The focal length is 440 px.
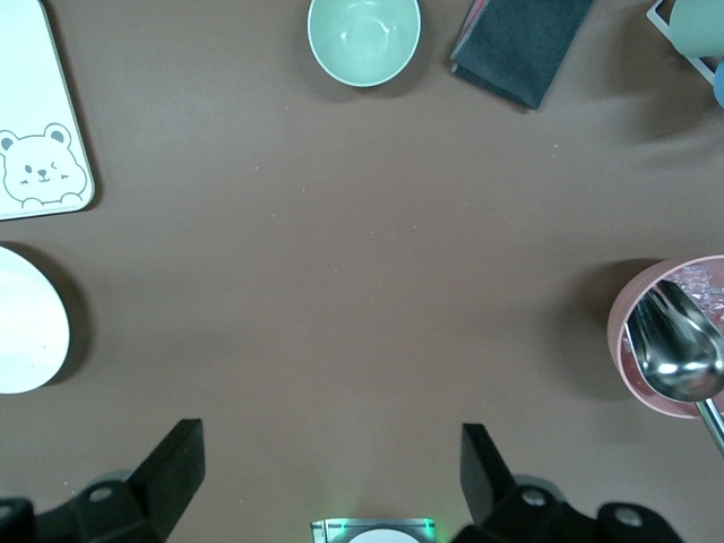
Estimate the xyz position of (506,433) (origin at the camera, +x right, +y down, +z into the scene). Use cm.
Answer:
(20.4, 23.2, 62.9)

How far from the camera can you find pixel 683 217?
1.775 ft

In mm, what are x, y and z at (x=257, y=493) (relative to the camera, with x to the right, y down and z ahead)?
(-168, 344, 680)

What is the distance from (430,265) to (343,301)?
0.126 meters

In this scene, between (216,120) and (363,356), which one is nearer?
(216,120)

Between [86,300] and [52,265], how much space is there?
0.215 feet

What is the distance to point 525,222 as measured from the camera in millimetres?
554

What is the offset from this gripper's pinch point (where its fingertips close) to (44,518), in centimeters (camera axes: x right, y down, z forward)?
(-6.6, -0.1, -5.9)

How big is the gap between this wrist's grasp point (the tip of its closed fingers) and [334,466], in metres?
0.548

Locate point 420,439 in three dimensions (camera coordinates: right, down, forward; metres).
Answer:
(0.081, 0.243, 0.639)

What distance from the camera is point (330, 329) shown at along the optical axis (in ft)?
1.985

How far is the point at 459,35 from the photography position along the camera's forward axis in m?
0.504

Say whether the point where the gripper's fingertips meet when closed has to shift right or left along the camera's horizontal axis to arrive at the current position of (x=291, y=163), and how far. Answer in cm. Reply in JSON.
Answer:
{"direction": "left", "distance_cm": 8.2}

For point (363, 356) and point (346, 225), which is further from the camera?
point (363, 356)

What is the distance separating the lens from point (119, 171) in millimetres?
568

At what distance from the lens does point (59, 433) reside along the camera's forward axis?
2.215 feet

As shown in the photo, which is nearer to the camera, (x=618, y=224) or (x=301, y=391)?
(x=618, y=224)

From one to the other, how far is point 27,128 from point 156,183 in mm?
176

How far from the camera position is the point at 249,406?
2.108 feet

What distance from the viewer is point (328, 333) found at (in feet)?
1.991

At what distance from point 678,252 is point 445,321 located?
1.008 feet

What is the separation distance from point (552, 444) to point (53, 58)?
0.834 meters

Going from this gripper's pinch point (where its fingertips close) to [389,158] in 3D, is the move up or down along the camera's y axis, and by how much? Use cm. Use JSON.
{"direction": "up", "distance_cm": 20.2}

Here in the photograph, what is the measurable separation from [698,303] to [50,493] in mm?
992

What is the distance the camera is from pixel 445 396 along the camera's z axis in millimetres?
620
